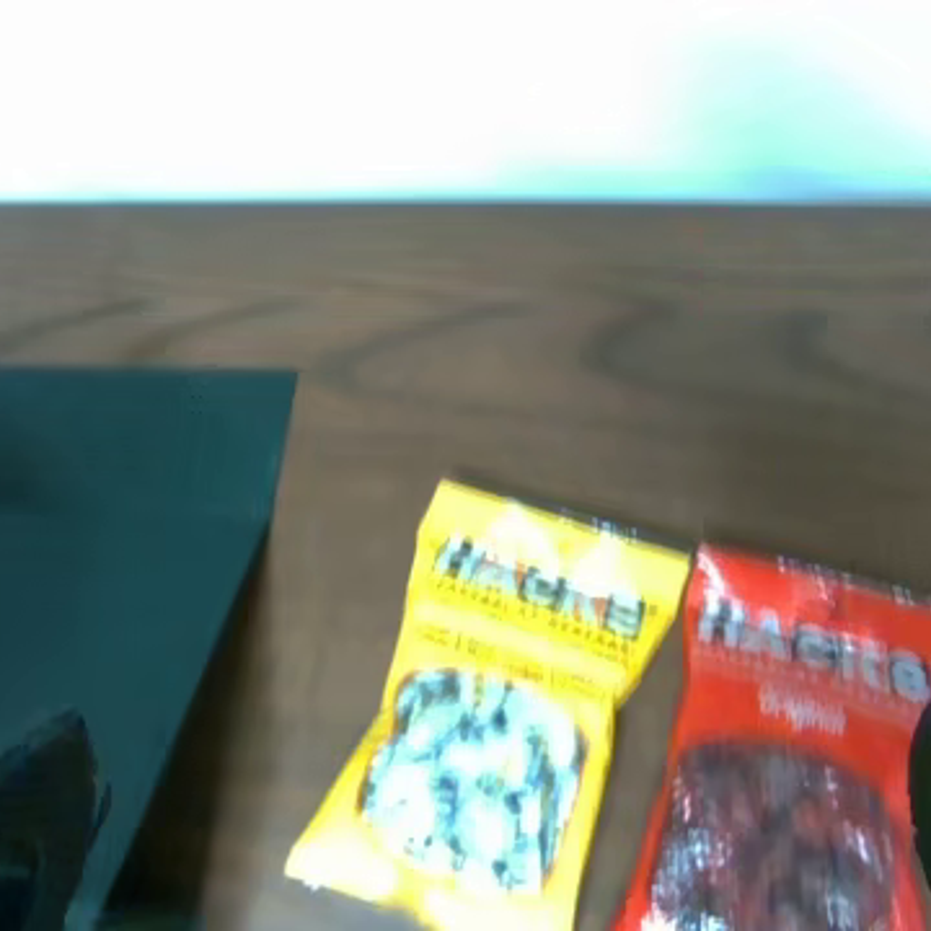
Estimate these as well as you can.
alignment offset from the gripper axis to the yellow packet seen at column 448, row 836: left: 1.6 cm and down: 18.8 cm
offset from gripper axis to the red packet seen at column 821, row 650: right: 12.9 cm and down: 13.3 cm
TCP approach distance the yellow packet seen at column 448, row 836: 15.6 cm
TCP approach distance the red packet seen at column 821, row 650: 19.8 cm
